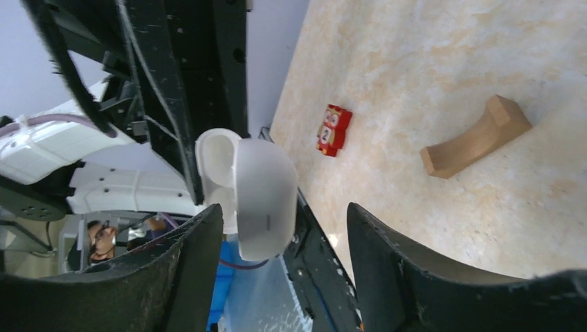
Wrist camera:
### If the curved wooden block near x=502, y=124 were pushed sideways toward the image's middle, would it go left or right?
left

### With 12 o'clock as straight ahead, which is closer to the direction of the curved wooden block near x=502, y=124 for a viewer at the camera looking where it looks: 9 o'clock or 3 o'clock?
3 o'clock

